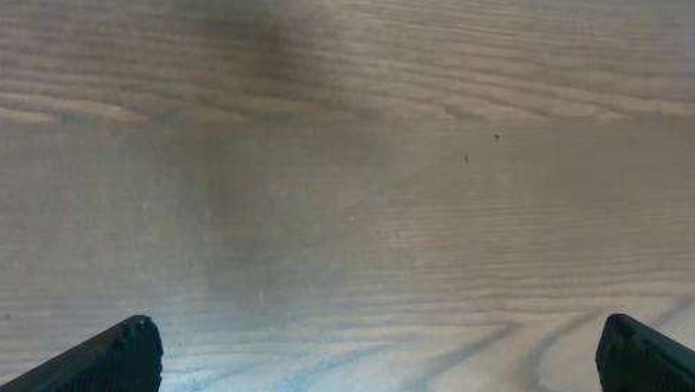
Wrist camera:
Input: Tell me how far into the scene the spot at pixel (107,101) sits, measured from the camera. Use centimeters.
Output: 34.1 cm
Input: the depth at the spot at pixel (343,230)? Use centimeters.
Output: 36.2 cm
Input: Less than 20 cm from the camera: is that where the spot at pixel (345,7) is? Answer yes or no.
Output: no
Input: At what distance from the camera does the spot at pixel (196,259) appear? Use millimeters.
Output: 335 mm
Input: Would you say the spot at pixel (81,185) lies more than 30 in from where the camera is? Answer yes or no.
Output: no
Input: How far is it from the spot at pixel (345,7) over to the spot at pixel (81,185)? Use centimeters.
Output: 25.1 cm
